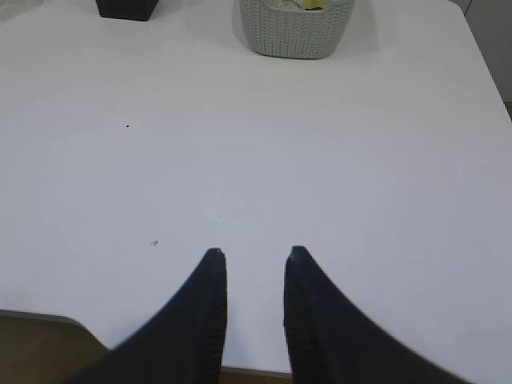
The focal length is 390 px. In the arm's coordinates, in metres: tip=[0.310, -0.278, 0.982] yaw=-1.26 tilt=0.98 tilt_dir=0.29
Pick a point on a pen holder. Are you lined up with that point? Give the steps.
Pen holder: pixel (278, 32)
Spot straight below the gripper: (241, 357)
Offset right in the image: about 0.046 m
Offset up in the image: about 0.383 m
Image right, in the arm's axes = (cos(yaw), sin(yaw)) = (cos(-1.26), sin(-1.26)) = (0.306, -0.952)
Image up, in the arm's axes = (-sin(yaw), cos(yaw)) = (0.952, 0.306)
Move = offset right * image right + offset up * image up = 0.046 * (0.306, -0.952) + 0.383 * (0.952, 0.306) = (0.379, 0.073) m
Target = tip + move = (0.310, -0.278) + (0.379, 0.073) = (0.689, -0.205) m
Length of the move = sqrt(0.379^2 + 0.073^2) = 0.386 m
Lined up (within 0.02 m)? 0.386 >= 0.02, so no
